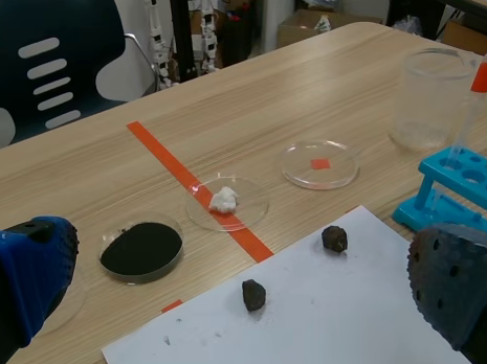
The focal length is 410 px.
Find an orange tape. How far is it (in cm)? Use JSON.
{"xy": [247, 240], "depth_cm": 41.9}
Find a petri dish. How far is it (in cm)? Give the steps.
Location: (322, 164)
Opposite edges: (282, 167), (357, 163)
Span in pixels = √((357 − 282)² + (167 − 163)²) = 75 px
True span ≈ 8.9 cm
Depth = focal length × true span / span in pixels = 410 × 8.9 / 75 = 48.7 cm
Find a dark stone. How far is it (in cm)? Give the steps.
Location: (253, 294)
Opposite edges: (253, 280), (253, 311)
Span in pixels = 311 − 280 = 31 px
True span ≈ 2.6 cm
Depth = focal length × true span / span in pixels = 410 × 2.6 / 31 = 34.4 cm
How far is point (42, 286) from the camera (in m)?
0.099
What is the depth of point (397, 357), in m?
0.317
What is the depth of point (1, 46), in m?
0.981
